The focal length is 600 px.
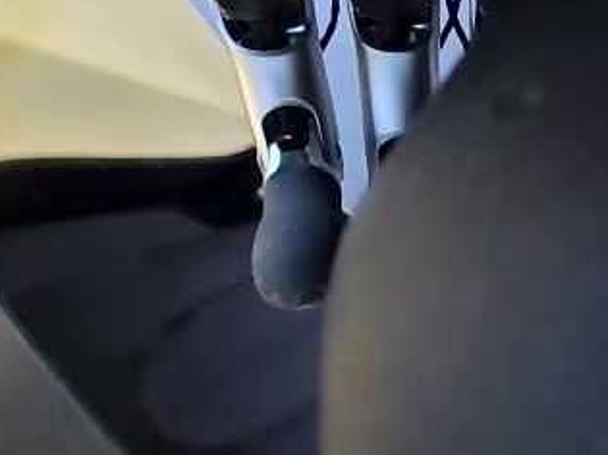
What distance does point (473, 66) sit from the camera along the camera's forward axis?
0.068 meters

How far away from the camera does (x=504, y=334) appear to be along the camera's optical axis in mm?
54

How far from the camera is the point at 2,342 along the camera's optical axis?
17.1 centimetres

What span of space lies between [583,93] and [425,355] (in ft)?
0.099

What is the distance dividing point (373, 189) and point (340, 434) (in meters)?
0.032

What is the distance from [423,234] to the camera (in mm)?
66

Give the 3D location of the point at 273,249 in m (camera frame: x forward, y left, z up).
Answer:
(0.111, 0.005, -0.004)

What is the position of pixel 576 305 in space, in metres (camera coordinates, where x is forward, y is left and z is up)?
(0.050, -0.024, -0.007)

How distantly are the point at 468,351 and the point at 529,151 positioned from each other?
0.021 m

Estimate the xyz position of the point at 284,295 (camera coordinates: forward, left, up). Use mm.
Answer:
(112, 3, -12)

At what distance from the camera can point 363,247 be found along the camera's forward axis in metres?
0.076

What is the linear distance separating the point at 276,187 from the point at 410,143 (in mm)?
48

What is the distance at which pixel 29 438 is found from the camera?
0.166 metres

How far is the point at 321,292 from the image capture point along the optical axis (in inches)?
4.43

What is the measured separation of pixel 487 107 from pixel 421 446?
0.119 feet

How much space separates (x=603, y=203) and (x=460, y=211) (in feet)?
0.050

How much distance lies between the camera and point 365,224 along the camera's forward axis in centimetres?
7.8

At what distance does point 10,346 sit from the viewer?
170 millimetres
